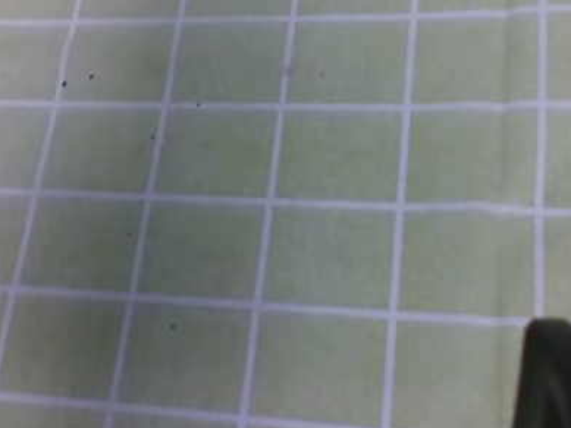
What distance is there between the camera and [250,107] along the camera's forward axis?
34.4 cm

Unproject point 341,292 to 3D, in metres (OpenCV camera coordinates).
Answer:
(0.019, 0.027, 0.311)

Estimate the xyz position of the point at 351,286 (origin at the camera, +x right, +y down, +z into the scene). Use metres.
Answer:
(0.023, 0.025, 0.311)

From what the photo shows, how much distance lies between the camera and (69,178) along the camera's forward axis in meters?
0.35

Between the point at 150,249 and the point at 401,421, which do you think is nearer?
the point at 401,421

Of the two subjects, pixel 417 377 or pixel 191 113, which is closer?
pixel 417 377

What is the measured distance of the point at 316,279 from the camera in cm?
31.5

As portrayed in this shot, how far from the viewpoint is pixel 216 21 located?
0.36m

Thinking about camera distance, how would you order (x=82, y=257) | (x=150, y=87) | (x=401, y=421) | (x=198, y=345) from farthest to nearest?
1. (x=150, y=87)
2. (x=82, y=257)
3. (x=198, y=345)
4. (x=401, y=421)

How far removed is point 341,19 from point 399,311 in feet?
0.39

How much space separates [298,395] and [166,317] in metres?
0.06

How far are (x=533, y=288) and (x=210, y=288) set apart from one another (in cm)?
11.0

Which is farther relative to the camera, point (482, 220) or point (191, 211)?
point (191, 211)

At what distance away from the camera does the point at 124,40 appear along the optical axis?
1.199 ft

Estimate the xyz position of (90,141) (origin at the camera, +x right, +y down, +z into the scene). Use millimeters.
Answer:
(-78, -29, 351)

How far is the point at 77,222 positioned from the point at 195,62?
0.08 m

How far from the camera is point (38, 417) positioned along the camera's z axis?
1.029ft

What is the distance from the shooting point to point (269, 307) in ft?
1.03

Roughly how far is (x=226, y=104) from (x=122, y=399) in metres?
0.12

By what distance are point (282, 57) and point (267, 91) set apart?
16mm

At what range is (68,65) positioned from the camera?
36.6 cm

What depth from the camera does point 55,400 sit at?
0.32 meters

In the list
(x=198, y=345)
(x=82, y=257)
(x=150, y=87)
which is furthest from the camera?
(x=150, y=87)
